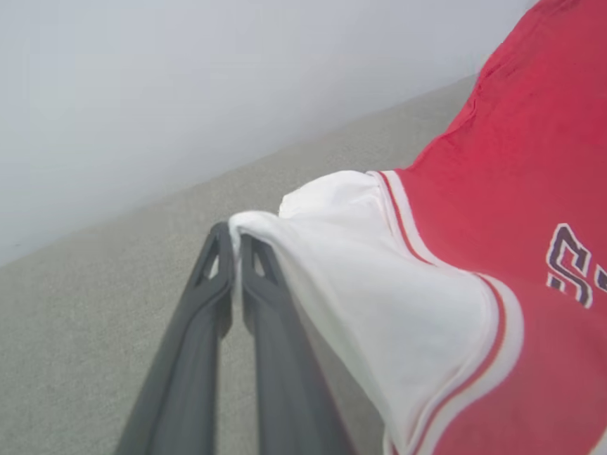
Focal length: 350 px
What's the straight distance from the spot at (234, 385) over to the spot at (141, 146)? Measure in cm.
Somewhere around 42.8 cm.
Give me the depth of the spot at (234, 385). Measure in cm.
The spot at (234, 385) sits about 24.1 cm away.
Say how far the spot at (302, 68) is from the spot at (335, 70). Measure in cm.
Just about 6.6 cm.
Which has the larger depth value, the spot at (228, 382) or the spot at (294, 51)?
Probably the spot at (294, 51).
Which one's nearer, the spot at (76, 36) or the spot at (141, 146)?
The spot at (76, 36) is closer.
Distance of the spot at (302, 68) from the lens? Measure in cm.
I'd say 57.6 cm.
